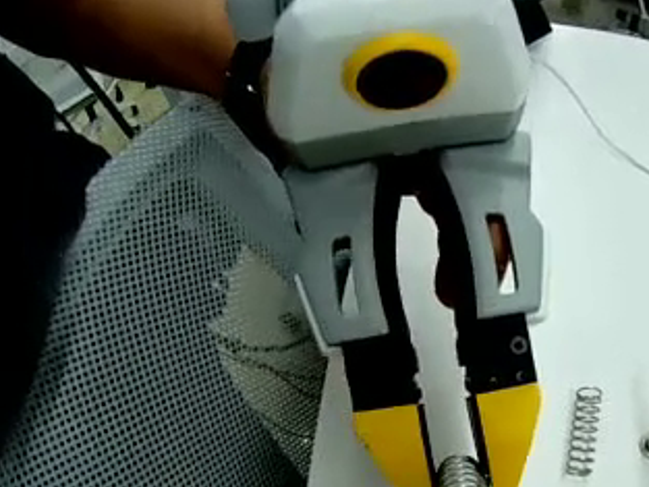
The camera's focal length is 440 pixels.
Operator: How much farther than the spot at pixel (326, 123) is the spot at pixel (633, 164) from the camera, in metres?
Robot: 0.208
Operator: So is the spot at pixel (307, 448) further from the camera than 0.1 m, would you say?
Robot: Yes.
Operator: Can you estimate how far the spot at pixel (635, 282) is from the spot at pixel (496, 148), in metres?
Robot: 0.204
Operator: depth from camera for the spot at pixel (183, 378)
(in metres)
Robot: 0.220
